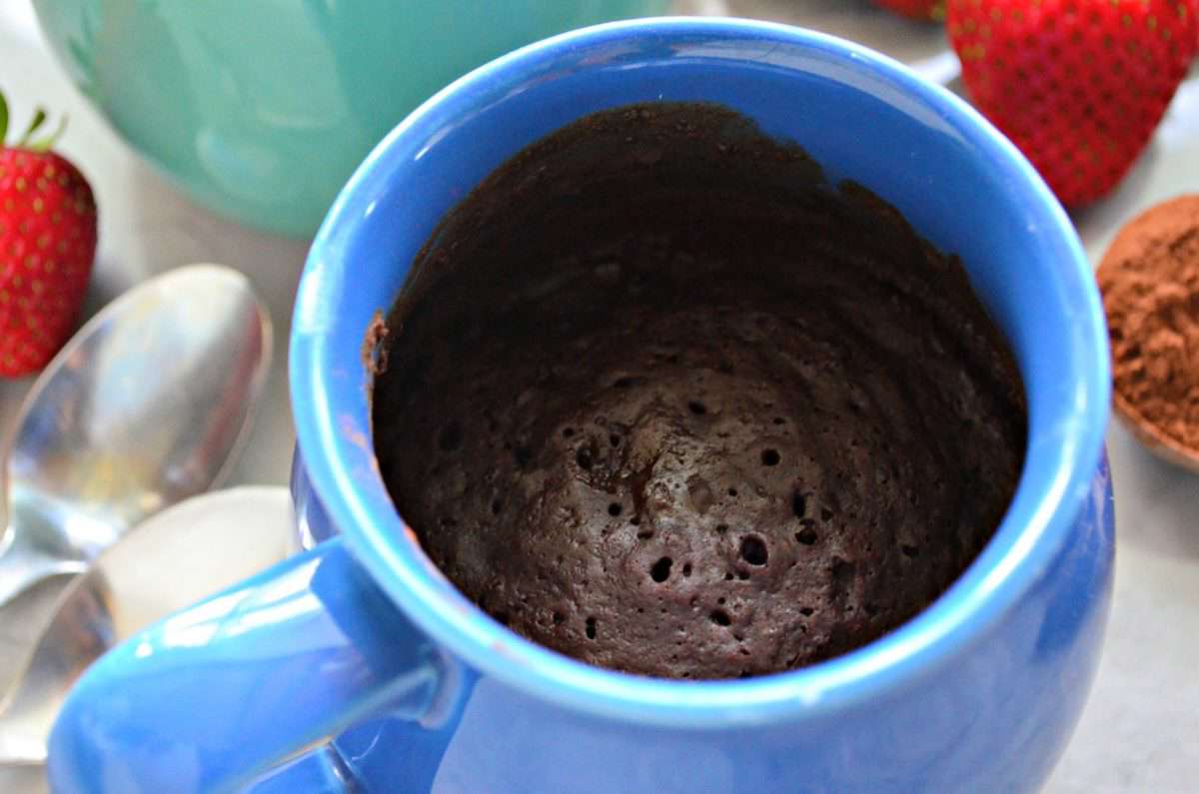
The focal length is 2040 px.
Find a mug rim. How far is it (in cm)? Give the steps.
Pixel: (703, 694)
Endpoints: (296, 424), (1093, 466)
Size in the image = √((1093 − 296)² + (466 − 424)²) = 798 px
True size ≈ 7.4 cm
Depth = focal length × true size / size in the image = 2040 × 7.4 / 798 = 18.9 cm
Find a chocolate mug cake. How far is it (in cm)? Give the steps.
Pixel: (694, 400)
Endpoints: (388, 324), (1015, 482)
Size in the image = √((1015 − 388)² + (482 − 324)²) = 647 px
True size ≈ 8.1 cm
Depth = focal length × true size / size in the image = 2040 × 8.1 / 647 = 25.5 cm
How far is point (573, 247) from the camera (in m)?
0.257
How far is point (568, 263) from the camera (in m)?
0.259
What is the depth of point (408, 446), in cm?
24.4
